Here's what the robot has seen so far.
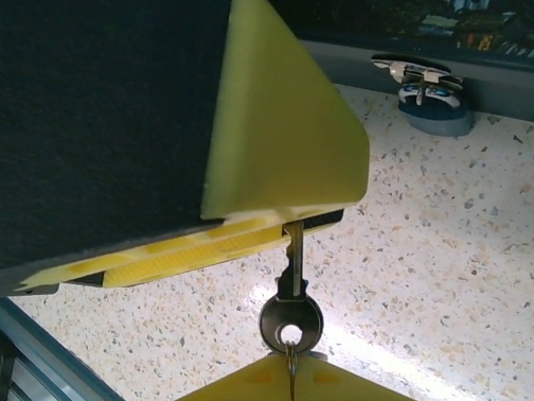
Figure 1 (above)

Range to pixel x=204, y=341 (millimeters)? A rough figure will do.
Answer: 239 millimeters
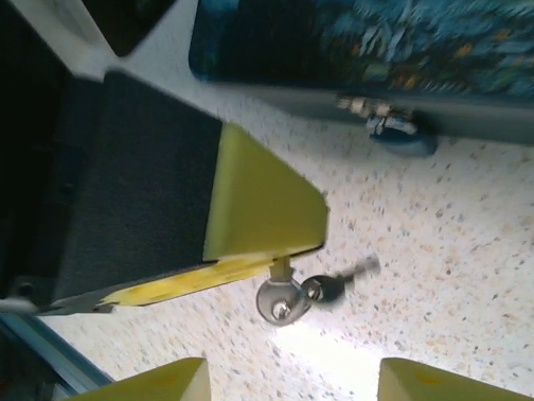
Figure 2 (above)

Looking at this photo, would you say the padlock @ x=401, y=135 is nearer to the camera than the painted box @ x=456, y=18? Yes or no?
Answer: no
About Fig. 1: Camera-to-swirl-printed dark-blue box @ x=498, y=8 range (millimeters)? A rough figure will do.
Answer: 95 millimeters
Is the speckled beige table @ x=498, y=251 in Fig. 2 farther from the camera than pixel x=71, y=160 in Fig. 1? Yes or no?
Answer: yes
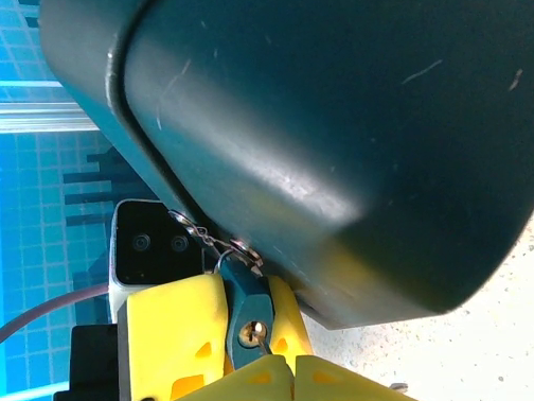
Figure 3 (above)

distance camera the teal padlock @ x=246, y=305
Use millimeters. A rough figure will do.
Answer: 109 millimeters
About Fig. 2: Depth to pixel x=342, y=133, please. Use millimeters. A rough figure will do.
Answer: 227 millimeters
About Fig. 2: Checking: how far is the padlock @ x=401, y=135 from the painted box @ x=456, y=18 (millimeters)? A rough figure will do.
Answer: 60 millimeters
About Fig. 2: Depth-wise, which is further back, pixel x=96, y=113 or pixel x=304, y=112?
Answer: pixel x=304, y=112
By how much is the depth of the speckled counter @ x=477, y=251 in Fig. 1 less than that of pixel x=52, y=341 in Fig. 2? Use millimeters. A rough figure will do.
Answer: 226 millimeters
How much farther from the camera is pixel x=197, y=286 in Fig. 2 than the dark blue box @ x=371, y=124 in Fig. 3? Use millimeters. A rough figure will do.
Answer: 69 millimeters
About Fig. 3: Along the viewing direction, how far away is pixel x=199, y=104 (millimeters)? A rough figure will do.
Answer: 62 millimeters
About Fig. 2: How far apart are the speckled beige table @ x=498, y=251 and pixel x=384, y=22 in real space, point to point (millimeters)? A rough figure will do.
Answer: 110 millimeters
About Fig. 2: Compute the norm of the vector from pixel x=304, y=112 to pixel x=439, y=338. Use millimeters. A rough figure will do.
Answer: 129 millimeters
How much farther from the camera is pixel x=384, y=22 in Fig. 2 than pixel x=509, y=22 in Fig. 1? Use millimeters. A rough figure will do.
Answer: 44 millimeters
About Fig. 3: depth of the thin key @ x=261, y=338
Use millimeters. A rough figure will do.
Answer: 113 millimeters
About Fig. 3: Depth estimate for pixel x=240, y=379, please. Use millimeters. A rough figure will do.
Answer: 77 millimeters
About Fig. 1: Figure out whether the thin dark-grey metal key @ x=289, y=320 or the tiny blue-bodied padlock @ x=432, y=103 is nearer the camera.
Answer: the thin dark-grey metal key
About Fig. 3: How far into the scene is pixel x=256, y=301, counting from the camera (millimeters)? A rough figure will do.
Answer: 110 millimeters
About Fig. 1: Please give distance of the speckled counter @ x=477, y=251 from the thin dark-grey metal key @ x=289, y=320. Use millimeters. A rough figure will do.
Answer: 109 millimeters
